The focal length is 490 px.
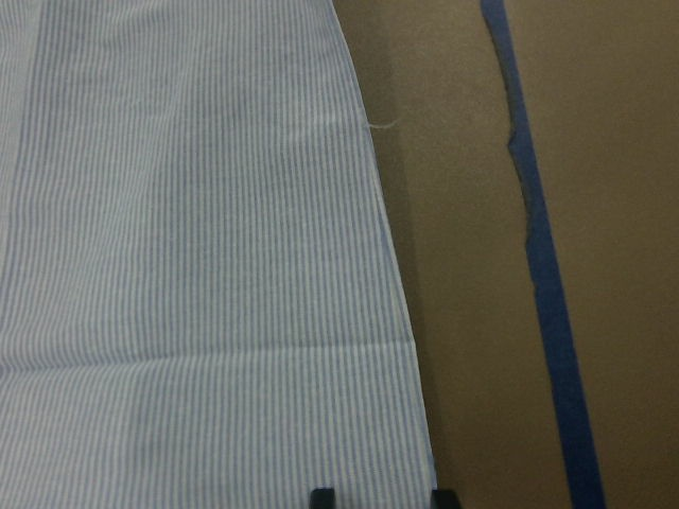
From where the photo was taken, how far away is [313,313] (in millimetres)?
175

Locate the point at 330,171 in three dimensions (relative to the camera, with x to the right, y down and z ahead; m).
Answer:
(-0.004, -0.032, 0.189)

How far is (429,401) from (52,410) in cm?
13.5

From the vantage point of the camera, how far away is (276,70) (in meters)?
0.211

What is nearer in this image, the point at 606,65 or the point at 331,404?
the point at 331,404

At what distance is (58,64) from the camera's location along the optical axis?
0.753 ft

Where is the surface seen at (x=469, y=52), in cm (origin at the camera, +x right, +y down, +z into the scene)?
(5.4, -8.4, 20.5)

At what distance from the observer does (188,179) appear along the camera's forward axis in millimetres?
199

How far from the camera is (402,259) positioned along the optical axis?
181mm

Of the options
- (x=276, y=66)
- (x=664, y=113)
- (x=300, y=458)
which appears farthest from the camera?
(x=276, y=66)

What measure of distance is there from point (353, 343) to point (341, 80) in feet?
0.351

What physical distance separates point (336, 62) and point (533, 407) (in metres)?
0.152

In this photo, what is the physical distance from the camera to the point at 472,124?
0.638ft

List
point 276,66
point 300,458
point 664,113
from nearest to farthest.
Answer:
point 300,458, point 664,113, point 276,66

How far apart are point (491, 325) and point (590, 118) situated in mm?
90

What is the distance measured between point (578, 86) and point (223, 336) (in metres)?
0.168

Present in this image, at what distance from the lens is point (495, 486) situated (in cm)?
15.5

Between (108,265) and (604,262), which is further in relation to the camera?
(108,265)

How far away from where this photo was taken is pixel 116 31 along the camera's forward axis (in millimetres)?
233

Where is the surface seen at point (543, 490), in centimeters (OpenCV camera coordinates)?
(6.3, 7.4, 15.2)

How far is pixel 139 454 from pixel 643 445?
0.534 feet

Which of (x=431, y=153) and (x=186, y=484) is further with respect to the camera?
(x=431, y=153)

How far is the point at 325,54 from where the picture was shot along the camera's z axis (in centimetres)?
20.7
